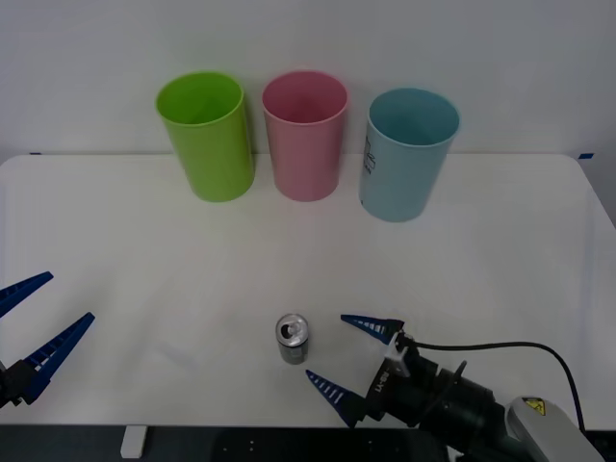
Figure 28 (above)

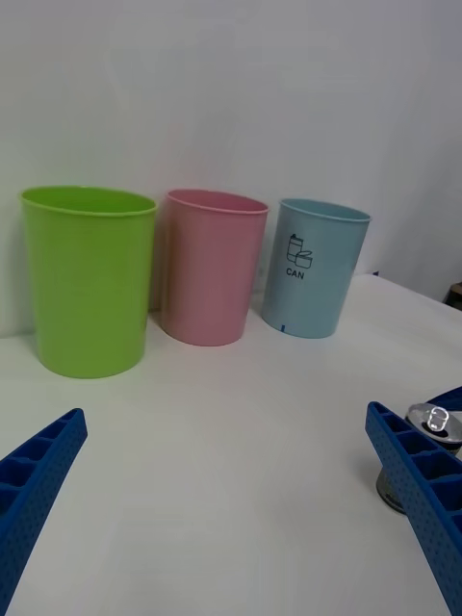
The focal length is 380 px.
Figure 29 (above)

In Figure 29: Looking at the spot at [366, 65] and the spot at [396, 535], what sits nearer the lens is the spot at [396, 535].
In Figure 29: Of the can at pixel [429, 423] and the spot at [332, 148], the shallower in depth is the can at pixel [429, 423].
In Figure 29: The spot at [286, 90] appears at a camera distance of 63 cm.
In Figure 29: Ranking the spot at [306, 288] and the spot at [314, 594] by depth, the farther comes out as the spot at [306, 288].
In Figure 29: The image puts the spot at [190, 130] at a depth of 56 cm.
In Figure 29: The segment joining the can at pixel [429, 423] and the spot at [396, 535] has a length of 11 cm.
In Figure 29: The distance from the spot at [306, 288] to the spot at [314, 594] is 42 cm.
